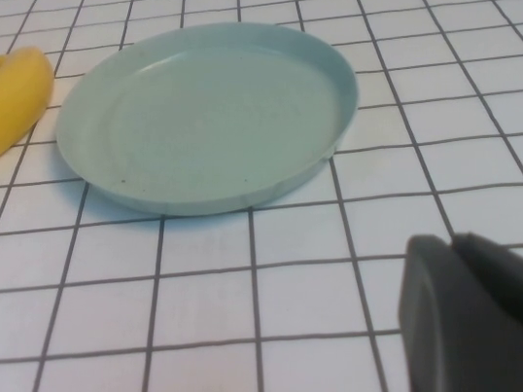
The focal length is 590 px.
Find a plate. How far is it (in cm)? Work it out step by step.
Pixel: (211, 119)
Endpoints: (59, 146), (357, 93)
Size in pixels = √((357 - 59)² + (146 - 93)²) = 303 px
Actual size ≈ 19.2 cm
Distance from the camera = focal length × actual size / size in pixels = 590 × 19.2 / 303 = 37.4 cm
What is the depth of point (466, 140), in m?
0.356
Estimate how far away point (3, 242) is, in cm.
34.2
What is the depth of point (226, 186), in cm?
34.6
